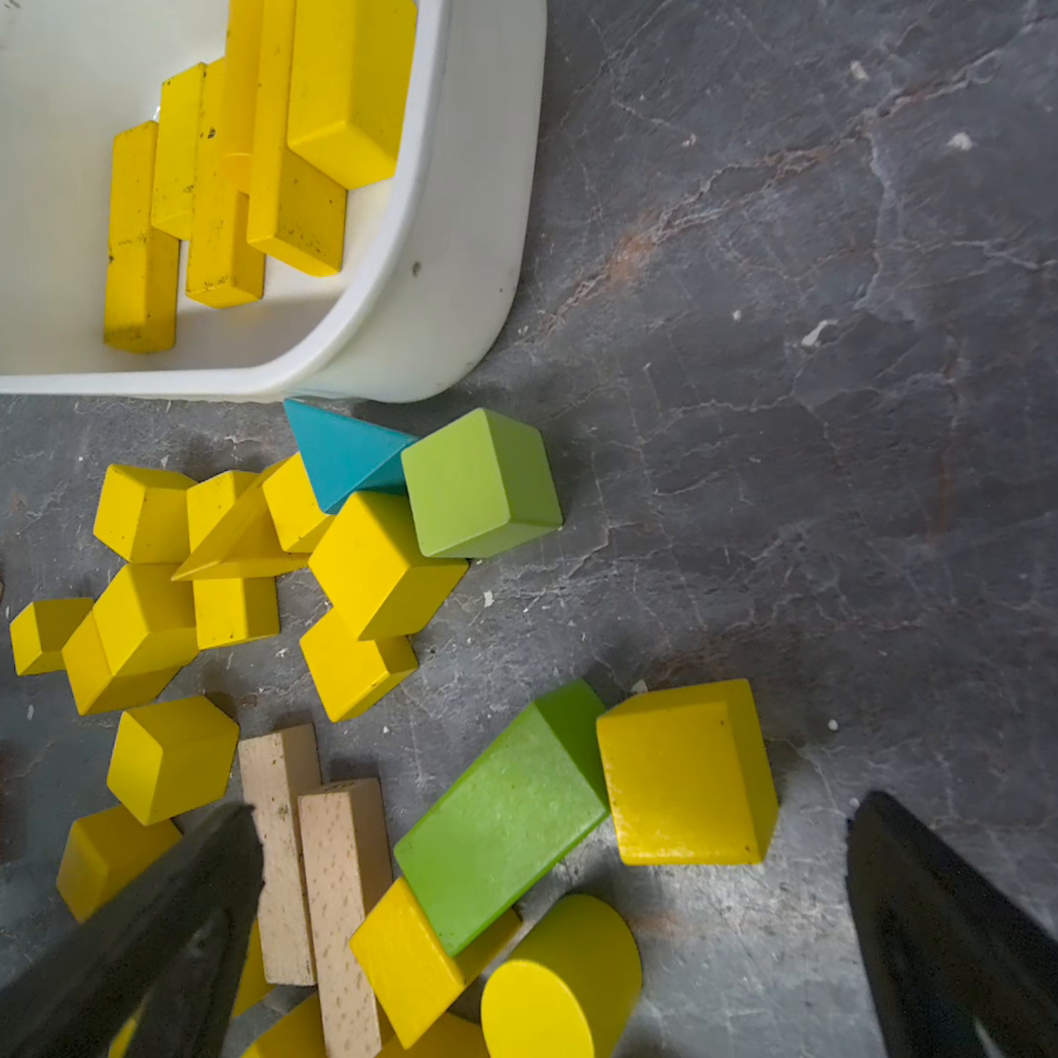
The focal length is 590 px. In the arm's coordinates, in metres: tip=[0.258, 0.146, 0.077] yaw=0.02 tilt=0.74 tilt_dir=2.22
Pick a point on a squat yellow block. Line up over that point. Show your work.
Squat yellow block: pixel (684, 778)
Spot straight below the gripper: (632, 782)
Offset right in the image: about 0.011 m
Offset up in the image: about 0.002 m
Image right, in the arm's axes = (cos(yaw), sin(yaw)) = (cos(0.02), sin(0.02)) = (1.000, 0.020)
Image up, in the arm's axes = (-sin(yaw), cos(yaw)) = (-0.020, 1.000)
Move = offset right * image right + offset up * image up = 0.011 * (1.000, 0.020) + 0.002 * (-0.020, 1.000) = (0.011, 0.002) m
New position = tip + move = (0.258, 0.146) + (0.011, 0.002) = (0.269, 0.148) m
Length of the move = sqrt(0.011^2 + 0.002^2) = 0.011 m
Lined up to begin with (within 0.02 m)? 0.011 < 0.02, so yes
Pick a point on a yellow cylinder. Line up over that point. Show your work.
Yellow cylinder: pixel (564, 979)
Spot straight below the gripper: (632, 782)
Offset right in the image: about -0.017 m
Offset up in the image: about -0.044 m
Image right, in the arm's axes = (cos(yaw), sin(yaw)) = (cos(0.02), sin(0.02)) = (1.000, 0.020)
Image up, in the arm's axes = (-sin(yaw), cos(yaw)) = (-0.020, 1.000)
Move = offset right * image right + offset up * image up = -0.017 * (1.000, 0.020) + (-0.044) * (-0.020, 1.000) = (-0.016, -0.044) m
New position = tip + move = (0.258, 0.146) + (-0.016, -0.044) = (0.242, 0.102) m
Length of the move = sqrt((-0.016)^2 + (-0.044)^2) = 0.047 m
Lined up to begin with (within 0.02 m)? 0.047 >= 0.02, so no
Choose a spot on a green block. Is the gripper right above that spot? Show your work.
Green block: pixel (501, 823)
Spot straight below the gripper: (632, 782)
Offset right in the image: about -0.034 m
Offset up in the image: about -0.015 m
Image right, in the arm's axes = (cos(yaw), sin(yaw)) = (cos(0.02), sin(0.02)) = (1.000, 0.020)
Image up, in the arm's axes = (-sin(yaw), cos(yaw)) = (-0.020, 1.000)
Move = offset right * image right + offset up * image up = -0.034 * (1.000, 0.020) + (-0.015) * (-0.020, 1.000) = (-0.034, -0.016) m
New position = tip + move = (0.258, 0.146) + (-0.034, -0.016) = (0.224, 0.130) m
Length of the move = sqrt((-0.034)^2 + (-0.016)^2) = 0.038 m
Lined up (within 0.02 m)? 0.038 >= 0.02, so no
